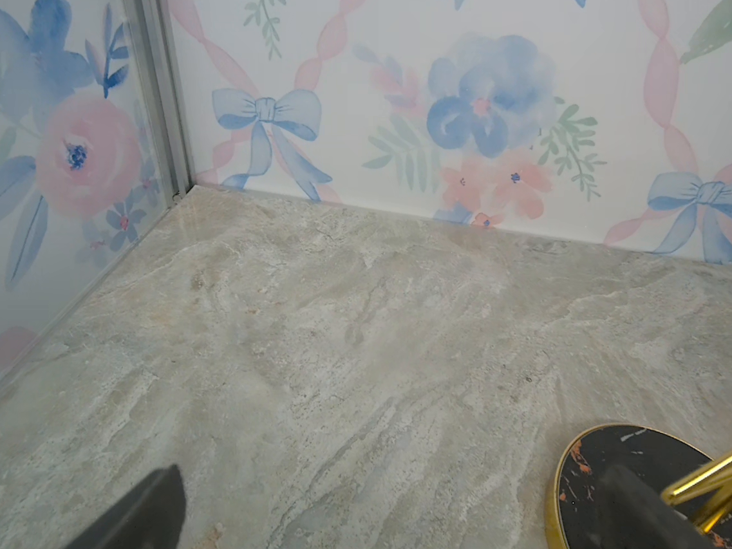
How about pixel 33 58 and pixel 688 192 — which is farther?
pixel 688 192

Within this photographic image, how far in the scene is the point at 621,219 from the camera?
55.3 centimetres

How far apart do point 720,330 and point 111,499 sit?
56.3 cm

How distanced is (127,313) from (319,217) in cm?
23.2

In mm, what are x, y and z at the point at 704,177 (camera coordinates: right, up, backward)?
(419, 113, -506)

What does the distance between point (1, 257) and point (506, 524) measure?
453 millimetres

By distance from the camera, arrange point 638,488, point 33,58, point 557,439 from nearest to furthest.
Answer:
point 638,488
point 557,439
point 33,58

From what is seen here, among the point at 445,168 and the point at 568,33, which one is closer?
the point at 568,33

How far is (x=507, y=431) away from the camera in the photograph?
13.51 inches

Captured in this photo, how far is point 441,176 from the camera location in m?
0.562

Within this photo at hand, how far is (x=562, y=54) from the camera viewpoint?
458 mm

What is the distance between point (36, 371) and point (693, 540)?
1.399 feet

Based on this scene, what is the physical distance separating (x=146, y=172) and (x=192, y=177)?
0.068 metres

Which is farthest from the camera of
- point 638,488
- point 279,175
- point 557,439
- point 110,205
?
point 279,175

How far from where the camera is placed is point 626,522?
8.4 cm

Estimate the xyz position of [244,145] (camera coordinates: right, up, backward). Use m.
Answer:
(-0.163, 0.164, -0.584)

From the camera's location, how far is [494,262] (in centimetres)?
50.4

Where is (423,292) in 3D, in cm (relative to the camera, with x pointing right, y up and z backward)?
(6.2, -1.7, -45.8)

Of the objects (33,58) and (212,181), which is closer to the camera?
(33,58)

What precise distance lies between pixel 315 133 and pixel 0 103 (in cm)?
30.6

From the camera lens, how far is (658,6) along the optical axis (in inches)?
16.46

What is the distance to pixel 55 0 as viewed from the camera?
15.55 inches

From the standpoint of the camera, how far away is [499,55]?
1.540 ft
